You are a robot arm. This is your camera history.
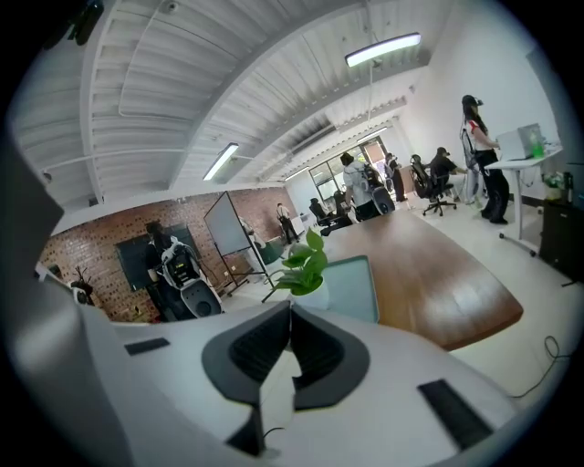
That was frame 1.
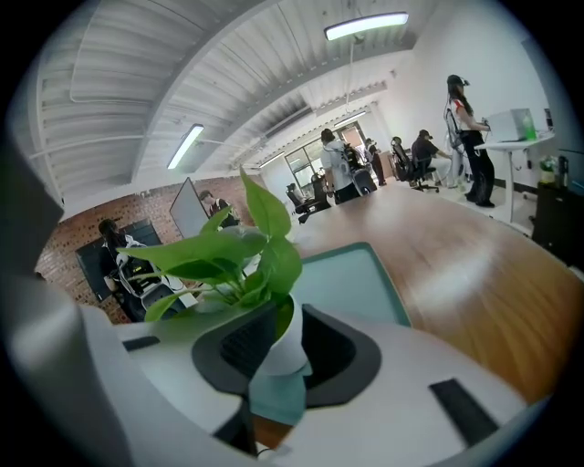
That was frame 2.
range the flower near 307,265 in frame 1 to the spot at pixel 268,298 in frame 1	1.96 meters
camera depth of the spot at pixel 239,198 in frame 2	4.49 meters
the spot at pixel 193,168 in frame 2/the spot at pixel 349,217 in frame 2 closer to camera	the spot at pixel 349,217 in frame 2
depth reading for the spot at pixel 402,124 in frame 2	2.86 meters
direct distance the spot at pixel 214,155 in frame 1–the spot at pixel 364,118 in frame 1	4.46 meters
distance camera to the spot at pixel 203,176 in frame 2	3.47 meters
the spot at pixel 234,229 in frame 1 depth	2.04 meters
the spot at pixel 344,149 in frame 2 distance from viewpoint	1.60 meters
